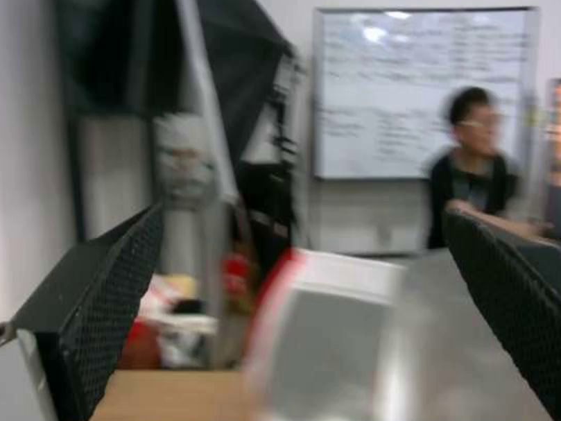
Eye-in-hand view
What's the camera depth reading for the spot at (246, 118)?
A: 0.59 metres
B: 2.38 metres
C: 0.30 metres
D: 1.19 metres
D: 1.19 metres
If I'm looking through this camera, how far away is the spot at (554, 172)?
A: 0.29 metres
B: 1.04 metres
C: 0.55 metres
B: 1.04 metres
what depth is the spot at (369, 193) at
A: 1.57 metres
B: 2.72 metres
B: 2.72 metres
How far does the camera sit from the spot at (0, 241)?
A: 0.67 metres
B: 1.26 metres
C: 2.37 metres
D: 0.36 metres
A: 0.67 metres
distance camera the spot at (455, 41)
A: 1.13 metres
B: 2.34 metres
B: 2.34 metres
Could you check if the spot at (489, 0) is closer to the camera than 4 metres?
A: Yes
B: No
A: Yes
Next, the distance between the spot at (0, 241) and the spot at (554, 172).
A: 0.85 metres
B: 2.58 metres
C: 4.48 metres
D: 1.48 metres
D: 1.48 metres
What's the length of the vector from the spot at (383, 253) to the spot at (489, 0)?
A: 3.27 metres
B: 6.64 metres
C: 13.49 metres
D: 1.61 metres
D: 1.61 metres
